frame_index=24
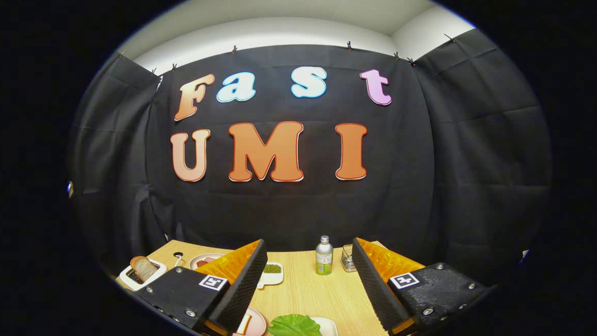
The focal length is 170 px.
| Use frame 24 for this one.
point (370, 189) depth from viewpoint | 76 cm |
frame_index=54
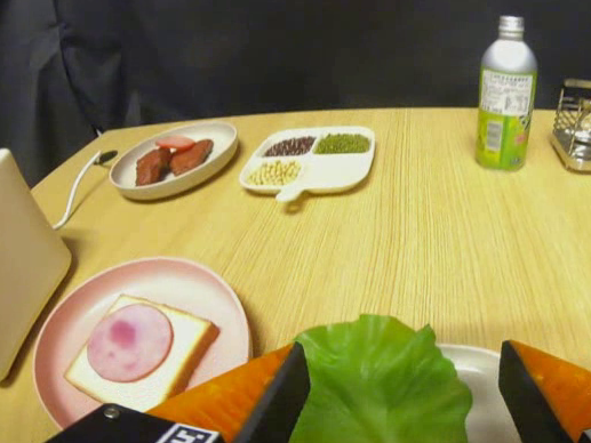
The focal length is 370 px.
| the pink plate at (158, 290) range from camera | 32 cm |
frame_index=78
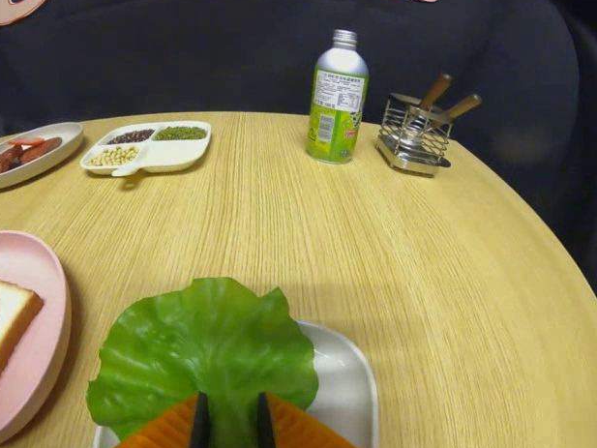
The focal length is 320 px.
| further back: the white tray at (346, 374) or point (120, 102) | point (120, 102) |
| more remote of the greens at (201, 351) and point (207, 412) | the greens at (201, 351) |
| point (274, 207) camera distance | 32 cm |
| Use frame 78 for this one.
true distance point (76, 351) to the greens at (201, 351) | 9 cm |
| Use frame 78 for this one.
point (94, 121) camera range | 53 cm |
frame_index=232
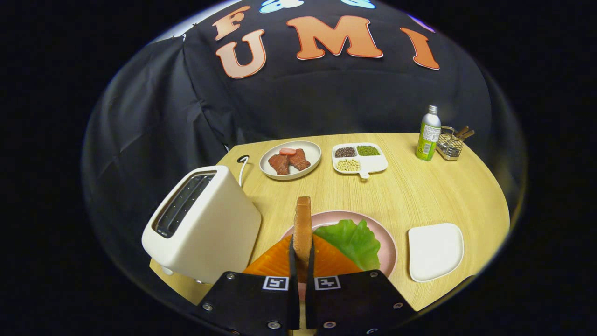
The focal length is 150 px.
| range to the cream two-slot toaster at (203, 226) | 15 cm |
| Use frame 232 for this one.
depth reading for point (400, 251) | 20 cm |
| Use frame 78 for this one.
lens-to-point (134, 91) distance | 58 cm |
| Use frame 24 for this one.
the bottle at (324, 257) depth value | 47 cm |
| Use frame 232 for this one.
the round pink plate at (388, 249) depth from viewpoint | 20 cm |
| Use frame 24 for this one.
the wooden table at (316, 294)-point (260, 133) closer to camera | the wooden table at (316, 294) |
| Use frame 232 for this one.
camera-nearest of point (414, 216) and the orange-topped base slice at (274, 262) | the orange-topped base slice at (274, 262) |
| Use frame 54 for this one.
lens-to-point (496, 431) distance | 16 cm |
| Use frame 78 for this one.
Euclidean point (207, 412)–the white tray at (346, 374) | 8 cm |
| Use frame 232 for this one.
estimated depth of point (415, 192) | 30 cm |
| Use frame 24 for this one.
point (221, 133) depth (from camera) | 77 cm |
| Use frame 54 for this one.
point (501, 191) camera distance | 36 cm |
